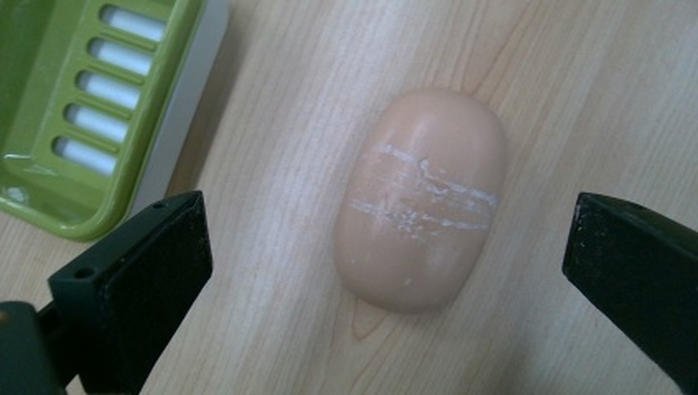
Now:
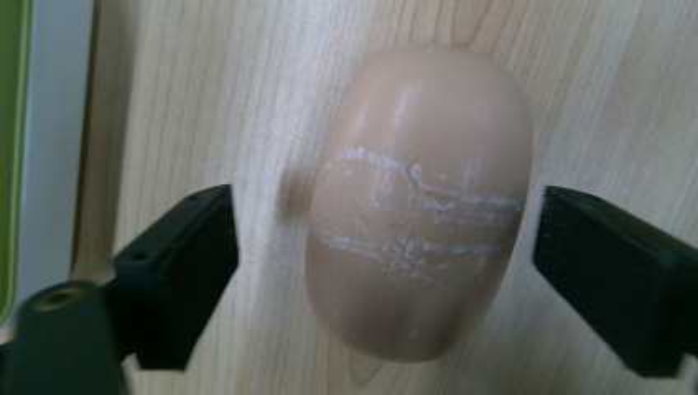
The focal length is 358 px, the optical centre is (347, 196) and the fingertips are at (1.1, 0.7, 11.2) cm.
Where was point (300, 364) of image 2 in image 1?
[313, 317]
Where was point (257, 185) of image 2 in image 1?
[307, 170]
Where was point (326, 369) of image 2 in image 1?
[334, 322]
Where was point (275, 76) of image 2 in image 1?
[335, 98]
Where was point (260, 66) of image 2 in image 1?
[326, 89]
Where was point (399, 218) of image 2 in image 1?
[408, 195]
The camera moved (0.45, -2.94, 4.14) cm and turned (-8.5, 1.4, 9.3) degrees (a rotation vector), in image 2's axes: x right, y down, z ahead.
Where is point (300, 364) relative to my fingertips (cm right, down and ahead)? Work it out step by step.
Same point in image 1: (313, 317)
Lens distortion: small
Corrected for the turn = (313, 317) rotated by (8.5, -1.4, -9.3) degrees = (321, 265)
Shift in y = 265 - 364 = -99 px
Pixels from centre = 265 - 196 = 69 px
Depth = (focal length * move down - pixels from centre * move ahead) / shift = (358 * (-2.94) - 69 * 4.14) / (-99) = (-1052.52 - 285.66) / (-99) = -1338.18 / (-99) = 13.5 cm
Right of the camera = (x - centre x) * depth / focal length = (300 - 347) * 13.5 / 358 = -1.8 cm
Down from the camera = (y - centre y) * depth / focal length = (364 - 196) * 13.5 / 358 = 6.3 cm
From the fingertips = (right, down, depth) - fingertips = (-1.8, 6.3, 13.5) - (1.1, 0.7, 11.2) = (-2.9, 5.6, 2.3) cm
Between the fingers? no
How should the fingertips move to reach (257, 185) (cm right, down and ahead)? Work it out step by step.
Same point in image 1: (307, 170)
Lens distortion: small
Corrected for the turn = (307, 170) rotated by (8.5, -1.4, -9.3) degrees = (289, 123)
Shift in y = 123 - 185 = -62 px
Pixels from centre = 123 - 196 = -73 px
Depth = (focal length * move down - pixels from centre * move ahead) / shift = (358 * (-2.94) - (-73) * 4.14) / (-62) = (-1052.52 - (-302.22)) / (-62) = -750.3 / (-62) = 12.1 cm
Right of the camera = (x - centre x) * depth / focal length = (257 - 347) * 12.1 / 358 = -3.0 cm
Down from the camera = (y - centre y) * depth / focal length = (185 - 196) * 12.1 / 358 = -0.4 cm
From the fingertips = (right, down, depth) - fingertips = (-3.0, -0.4, 12.1) - (1.1, 0.7, 11.2) = (-4.1, -1.1, 0.9) cm
Between the fingers? maybe
